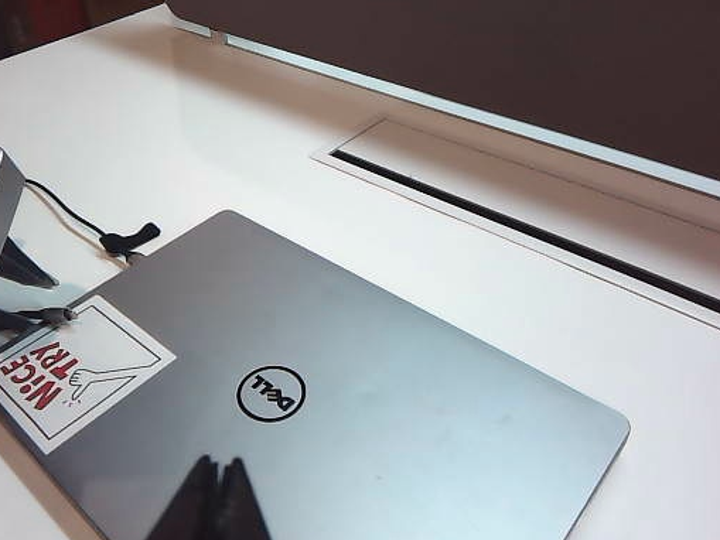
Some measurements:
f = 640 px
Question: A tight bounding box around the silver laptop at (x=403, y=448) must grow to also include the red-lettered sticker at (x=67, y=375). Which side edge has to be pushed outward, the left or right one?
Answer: left

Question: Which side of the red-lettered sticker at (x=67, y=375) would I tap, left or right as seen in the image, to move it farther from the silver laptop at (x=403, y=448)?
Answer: right

